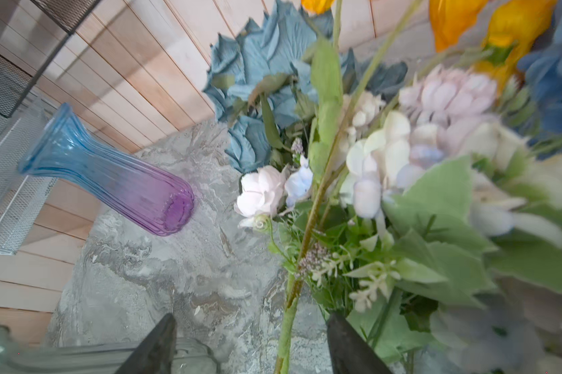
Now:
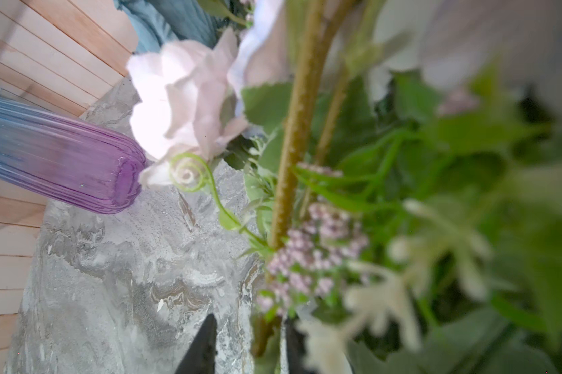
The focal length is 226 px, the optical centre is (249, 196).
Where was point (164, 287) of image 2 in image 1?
[202, 297]
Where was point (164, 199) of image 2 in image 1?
[207, 231]
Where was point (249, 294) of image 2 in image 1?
[269, 305]
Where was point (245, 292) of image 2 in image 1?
[266, 304]
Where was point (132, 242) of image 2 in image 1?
[177, 260]
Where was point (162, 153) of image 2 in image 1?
[252, 213]
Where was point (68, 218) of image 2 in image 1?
[116, 234]
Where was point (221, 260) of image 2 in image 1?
[249, 280]
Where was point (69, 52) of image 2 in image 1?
[143, 109]
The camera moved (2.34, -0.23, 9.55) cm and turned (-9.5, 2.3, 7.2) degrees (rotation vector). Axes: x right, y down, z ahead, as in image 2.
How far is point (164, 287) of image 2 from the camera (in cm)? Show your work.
Match in image 1: (202, 297)
Lens distortion: small, but non-square pixels can throw off triangulation
Depth by eye ≈ 23.5 cm
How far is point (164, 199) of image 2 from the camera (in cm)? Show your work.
Match in image 1: (207, 231)
Lens distortion: small
Corrected for the turn = (207, 231) rotated by (9.5, -2.3, -7.2) degrees = (201, 199)
Disparity in x = 201 − 164 = 37 px
Pixels from centre = 201 − 249 = -48 px
Depth = (focal length × move right − pixels from centre × move ahead) / disparity = (226 × 2.34 − (-48) × 9.55) / 37 = (528.84 − (-458.4)) / 37 = 987.24 / 37 = 26.7 cm
